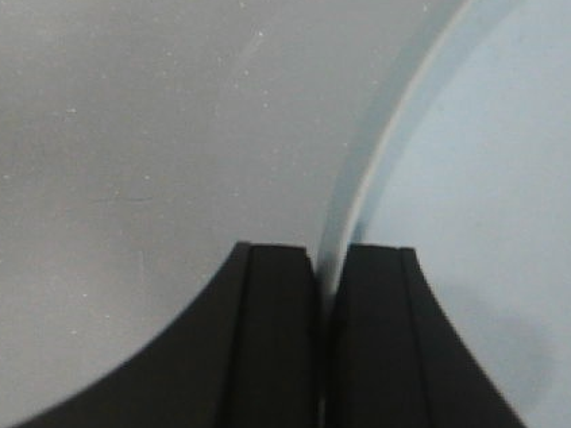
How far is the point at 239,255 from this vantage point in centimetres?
11.3

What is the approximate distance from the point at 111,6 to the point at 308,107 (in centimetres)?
6.0

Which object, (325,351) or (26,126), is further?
(26,126)

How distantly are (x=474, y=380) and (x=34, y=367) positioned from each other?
0.141 meters

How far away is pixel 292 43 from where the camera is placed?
18.6cm

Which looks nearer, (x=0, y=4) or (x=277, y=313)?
(x=277, y=313)

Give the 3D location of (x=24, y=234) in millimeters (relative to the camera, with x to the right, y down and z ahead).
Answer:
(-68, 5, 182)

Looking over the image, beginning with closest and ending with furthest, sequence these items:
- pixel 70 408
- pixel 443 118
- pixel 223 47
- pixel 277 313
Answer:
pixel 70 408 < pixel 277 313 < pixel 443 118 < pixel 223 47

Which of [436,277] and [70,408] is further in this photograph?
[436,277]

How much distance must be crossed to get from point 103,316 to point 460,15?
12.6 cm

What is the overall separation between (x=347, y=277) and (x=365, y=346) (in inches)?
0.74

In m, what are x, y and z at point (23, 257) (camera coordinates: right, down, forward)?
(-0.069, 0.011, 0.183)

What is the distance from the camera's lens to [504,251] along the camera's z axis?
15.0 centimetres

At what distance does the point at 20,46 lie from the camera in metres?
0.171

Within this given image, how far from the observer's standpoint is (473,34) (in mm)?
128

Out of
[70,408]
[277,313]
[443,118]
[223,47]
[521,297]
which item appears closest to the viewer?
[70,408]

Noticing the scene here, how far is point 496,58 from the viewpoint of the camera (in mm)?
131

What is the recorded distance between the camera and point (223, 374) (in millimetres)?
82

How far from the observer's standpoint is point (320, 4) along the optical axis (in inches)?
7.31

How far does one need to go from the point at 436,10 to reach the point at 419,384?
138 mm

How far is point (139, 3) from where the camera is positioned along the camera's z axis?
17.5 centimetres

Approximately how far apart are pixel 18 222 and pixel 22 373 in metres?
0.042

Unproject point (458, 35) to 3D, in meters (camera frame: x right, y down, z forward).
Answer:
(0.034, -0.035, 0.127)
